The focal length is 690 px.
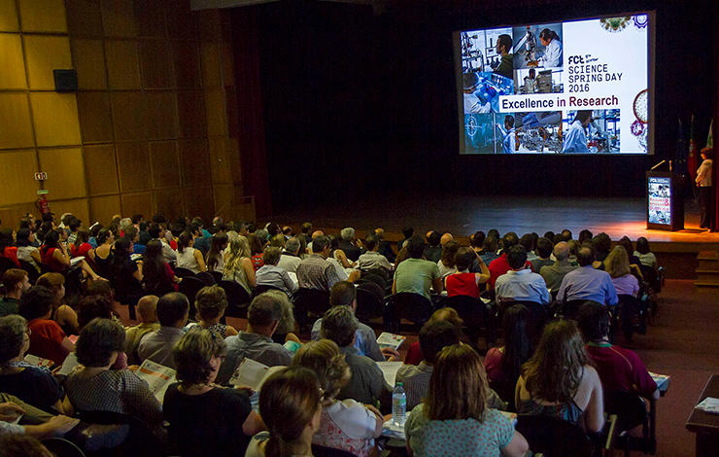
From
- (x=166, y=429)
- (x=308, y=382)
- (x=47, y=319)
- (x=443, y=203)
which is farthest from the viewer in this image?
(x=443, y=203)

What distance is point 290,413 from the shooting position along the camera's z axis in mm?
2424

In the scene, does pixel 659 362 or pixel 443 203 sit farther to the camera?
pixel 443 203

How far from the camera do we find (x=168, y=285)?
276 inches

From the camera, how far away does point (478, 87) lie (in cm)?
1547

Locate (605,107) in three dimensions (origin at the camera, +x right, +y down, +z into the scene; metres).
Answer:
(4.94, -2.43, 13.92)

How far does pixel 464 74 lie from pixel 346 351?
1275 centimetres

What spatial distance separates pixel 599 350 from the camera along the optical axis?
3887 millimetres

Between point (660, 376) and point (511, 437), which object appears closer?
point (511, 437)

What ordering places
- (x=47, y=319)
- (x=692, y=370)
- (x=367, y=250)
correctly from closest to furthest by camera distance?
(x=47, y=319), (x=692, y=370), (x=367, y=250)

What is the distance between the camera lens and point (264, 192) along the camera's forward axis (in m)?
15.5

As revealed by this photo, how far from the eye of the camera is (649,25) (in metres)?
13.2

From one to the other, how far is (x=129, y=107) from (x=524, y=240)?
951cm

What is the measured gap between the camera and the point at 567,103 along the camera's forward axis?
14.2 m

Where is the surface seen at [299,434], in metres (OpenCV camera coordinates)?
(-0.21, 0.72, 2.43)

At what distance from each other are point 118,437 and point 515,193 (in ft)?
46.8

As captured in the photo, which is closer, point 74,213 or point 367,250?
point 367,250

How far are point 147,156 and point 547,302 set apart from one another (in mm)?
10716

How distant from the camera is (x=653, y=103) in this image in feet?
44.3

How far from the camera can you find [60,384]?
3934mm

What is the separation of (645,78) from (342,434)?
41.1ft

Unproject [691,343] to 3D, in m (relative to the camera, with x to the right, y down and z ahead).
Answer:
(3.13, 1.09, 6.54)

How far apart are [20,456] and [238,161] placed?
13.7 m
